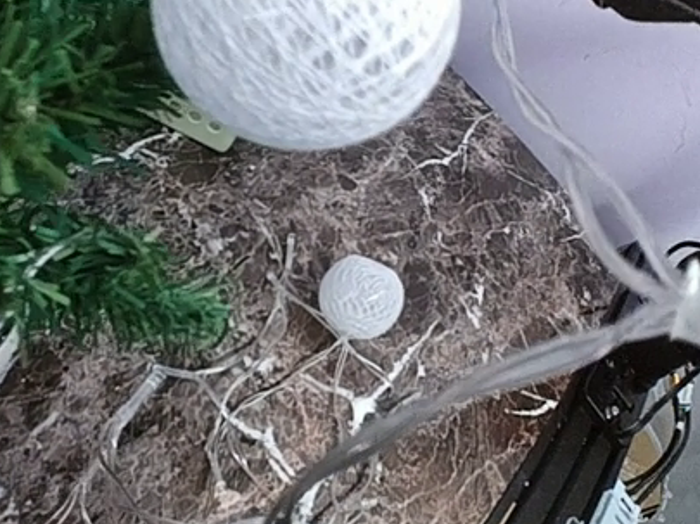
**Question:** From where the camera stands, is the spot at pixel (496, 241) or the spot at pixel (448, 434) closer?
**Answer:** the spot at pixel (448, 434)

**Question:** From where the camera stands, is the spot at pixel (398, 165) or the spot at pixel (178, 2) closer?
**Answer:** the spot at pixel (178, 2)

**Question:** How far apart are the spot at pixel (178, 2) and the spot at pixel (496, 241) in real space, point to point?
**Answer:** 469 millimetres

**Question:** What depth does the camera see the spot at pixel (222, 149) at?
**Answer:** 396 millimetres

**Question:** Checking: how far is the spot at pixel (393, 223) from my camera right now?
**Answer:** 454 millimetres

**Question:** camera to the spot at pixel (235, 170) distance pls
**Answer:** 399 millimetres

